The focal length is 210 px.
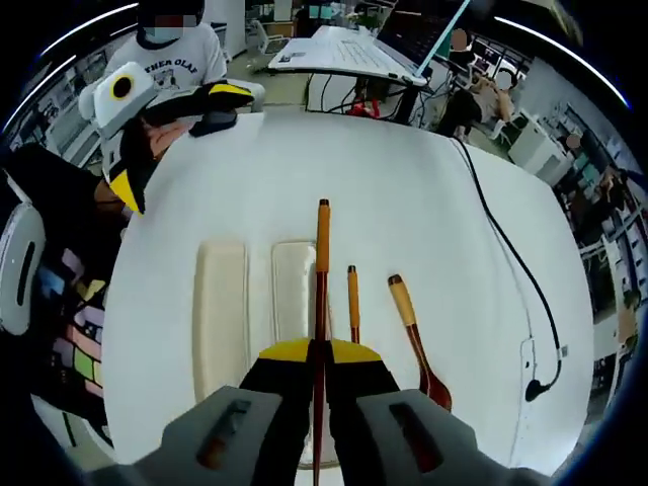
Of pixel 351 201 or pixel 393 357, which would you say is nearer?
pixel 393 357

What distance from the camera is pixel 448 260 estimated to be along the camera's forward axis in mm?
231

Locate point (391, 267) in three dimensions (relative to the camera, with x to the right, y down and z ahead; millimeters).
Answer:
(75, 27, 220)

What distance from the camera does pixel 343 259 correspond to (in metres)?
0.220

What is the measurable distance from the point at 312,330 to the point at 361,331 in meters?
0.047

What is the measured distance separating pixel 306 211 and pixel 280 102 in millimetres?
2104

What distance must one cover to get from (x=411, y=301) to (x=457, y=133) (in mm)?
1865

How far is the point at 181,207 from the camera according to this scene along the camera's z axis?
0.234 metres

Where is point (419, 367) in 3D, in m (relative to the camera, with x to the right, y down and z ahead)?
(0.098, 0.124, 0.170)

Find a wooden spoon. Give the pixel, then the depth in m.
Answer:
(413, 339), 0.181 m

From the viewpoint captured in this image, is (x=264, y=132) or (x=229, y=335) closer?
(x=229, y=335)

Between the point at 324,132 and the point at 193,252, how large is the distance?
0.900ft

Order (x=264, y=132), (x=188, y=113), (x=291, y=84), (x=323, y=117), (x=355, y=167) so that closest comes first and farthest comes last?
(x=188, y=113) < (x=355, y=167) < (x=264, y=132) < (x=323, y=117) < (x=291, y=84)

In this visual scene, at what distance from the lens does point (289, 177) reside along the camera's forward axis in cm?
26.8

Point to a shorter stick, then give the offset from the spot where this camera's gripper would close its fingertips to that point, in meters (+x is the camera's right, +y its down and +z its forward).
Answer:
(352, 301), offset (0.019, 0.000, 0.069)

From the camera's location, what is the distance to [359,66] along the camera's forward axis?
0.254 meters

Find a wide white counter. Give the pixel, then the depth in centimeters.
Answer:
[405,203], 26.7 centimeters

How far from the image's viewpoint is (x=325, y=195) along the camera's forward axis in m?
0.258

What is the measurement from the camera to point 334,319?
7.47 inches

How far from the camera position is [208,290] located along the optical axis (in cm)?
19.0

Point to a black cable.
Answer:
(525,265)

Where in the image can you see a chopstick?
[322, 294]
